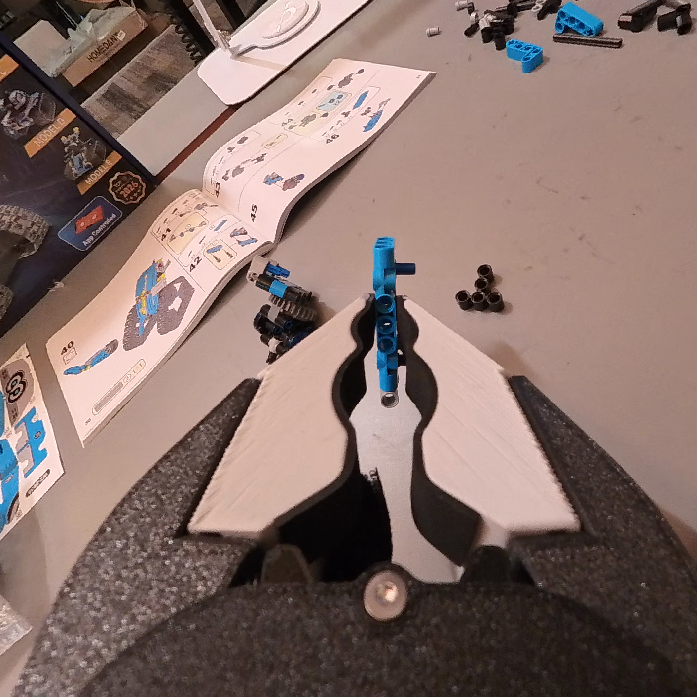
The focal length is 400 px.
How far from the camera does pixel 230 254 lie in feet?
0.955

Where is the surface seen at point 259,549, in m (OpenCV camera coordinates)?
(-0.013, 0.031, 0.064)

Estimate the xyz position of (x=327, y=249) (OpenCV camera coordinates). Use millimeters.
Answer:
(-12, -66, 267)

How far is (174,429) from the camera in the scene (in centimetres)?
25.7

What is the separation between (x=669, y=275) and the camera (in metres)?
0.159

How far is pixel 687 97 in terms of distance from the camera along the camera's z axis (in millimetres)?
190

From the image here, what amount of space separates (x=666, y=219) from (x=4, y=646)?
39.1 centimetres

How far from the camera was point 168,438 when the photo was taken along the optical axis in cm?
25.6

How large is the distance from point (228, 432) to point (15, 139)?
0.384 meters

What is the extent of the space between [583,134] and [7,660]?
42.6 centimetres

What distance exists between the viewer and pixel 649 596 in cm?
5.2

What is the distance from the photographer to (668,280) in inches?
6.23

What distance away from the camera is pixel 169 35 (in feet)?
10.027

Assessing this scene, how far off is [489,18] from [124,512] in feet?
1.267

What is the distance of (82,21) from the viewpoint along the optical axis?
322.3 centimetres

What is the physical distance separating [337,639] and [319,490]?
0.024 meters

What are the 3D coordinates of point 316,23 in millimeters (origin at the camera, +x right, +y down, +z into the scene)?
(-31, -349, 422)

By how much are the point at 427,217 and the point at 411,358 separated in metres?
0.160
